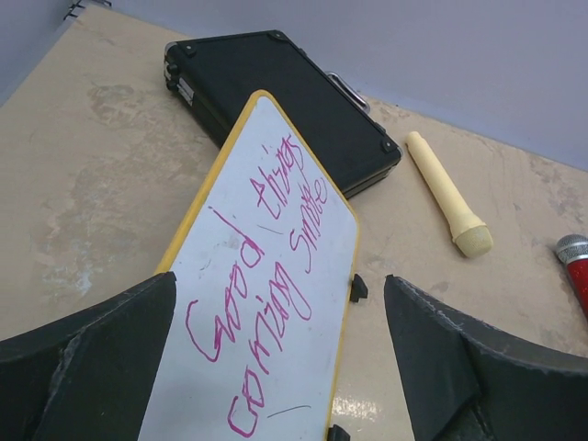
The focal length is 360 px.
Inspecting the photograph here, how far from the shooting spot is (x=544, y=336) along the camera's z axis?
1.584 feet

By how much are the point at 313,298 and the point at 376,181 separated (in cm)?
24.9

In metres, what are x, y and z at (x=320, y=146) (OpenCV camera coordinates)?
(0.025, -0.096, 0.447)

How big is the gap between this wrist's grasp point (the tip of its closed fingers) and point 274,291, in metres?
0.141

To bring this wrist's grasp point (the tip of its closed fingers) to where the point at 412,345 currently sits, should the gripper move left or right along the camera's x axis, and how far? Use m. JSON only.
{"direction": "right", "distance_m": 0.044}

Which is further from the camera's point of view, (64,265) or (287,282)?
(64,265)

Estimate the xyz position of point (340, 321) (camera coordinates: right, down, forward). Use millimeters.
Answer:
(41, 99, 362)

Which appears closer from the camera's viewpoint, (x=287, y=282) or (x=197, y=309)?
(x=197, y=309)

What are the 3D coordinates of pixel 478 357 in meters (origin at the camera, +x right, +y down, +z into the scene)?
(0.037, 0.028, 0.074)

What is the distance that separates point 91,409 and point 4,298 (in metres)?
0.294

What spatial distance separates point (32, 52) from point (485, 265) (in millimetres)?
686

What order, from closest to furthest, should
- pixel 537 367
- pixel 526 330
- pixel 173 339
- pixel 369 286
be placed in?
pixel 537 367 < pixel 173 339 < pixel 369 286 < pixel 526 330

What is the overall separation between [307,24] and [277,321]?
20.42 inches

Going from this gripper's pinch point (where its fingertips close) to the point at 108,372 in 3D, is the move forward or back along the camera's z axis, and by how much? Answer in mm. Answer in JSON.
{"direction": "back", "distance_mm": 53}

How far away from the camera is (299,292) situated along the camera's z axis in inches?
12.33

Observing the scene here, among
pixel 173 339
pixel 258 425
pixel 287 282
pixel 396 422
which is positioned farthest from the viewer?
pixel 396 422

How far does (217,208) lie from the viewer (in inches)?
9.90

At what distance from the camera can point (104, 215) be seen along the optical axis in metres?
0.370

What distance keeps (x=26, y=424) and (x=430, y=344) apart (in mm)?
93

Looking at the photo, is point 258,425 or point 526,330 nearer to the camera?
point 258,425

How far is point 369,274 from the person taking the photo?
0.443m

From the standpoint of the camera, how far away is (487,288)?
1.625ft

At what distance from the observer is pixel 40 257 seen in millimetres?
328

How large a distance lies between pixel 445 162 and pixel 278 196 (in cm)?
42.7

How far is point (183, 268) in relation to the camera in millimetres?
218

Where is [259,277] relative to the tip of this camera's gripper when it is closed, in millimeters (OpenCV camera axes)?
(-23, 17, 125)

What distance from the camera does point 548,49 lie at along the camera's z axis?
615mm
